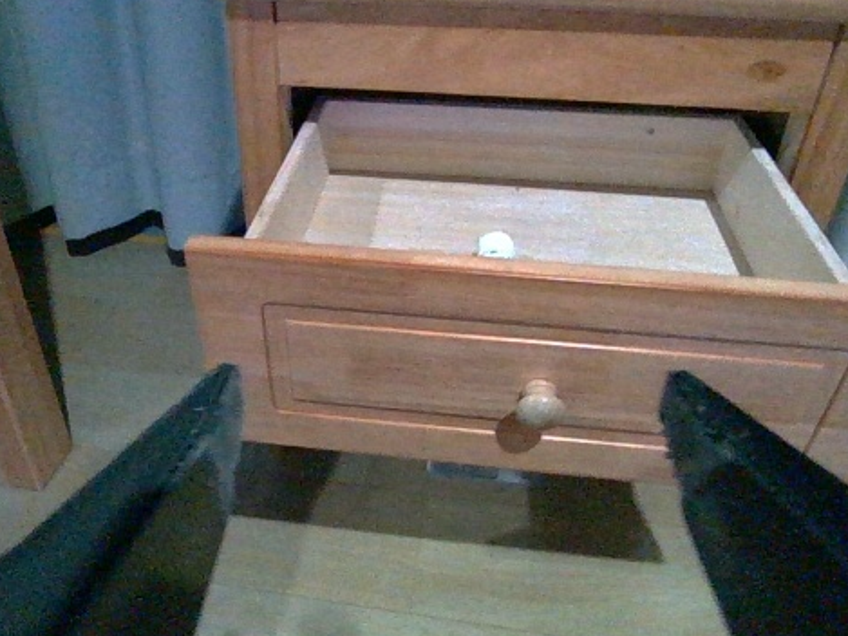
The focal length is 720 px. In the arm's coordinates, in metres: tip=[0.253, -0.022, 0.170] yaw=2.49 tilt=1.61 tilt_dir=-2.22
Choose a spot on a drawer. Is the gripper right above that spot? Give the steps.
Drawer: at (404, 344)
Going straight down, the gripper lands: below the image
Offset right in the image ≈ 0.005 m
Offset up in the image ≈ 0.229 m
Image right, in the arm's axes = (cos(yaw), sin(yaw)) = (cos(2.49), sin(2.49)) = (-0.795, 0.606)
Image up, in the arm's axes = (-sin(yaw), cos(yaw)) = (-0.606, -0.795)
Move = offset right × image right + offset up × image up = 0.005 × (-0.795, 0.606) + 0.229 × (-0.606, -0.795) = (-0.143, -0.179) m
Goal = tip + move = (0.253, -0.022) + (-0.143, -0.179) = (0.110, -0.201) m
Length of the move = √((-0.143)² + (-0.179)²) = 0.229 m
Lined up (within 0.02 m)? 0.229 ≥ 0.02, so no
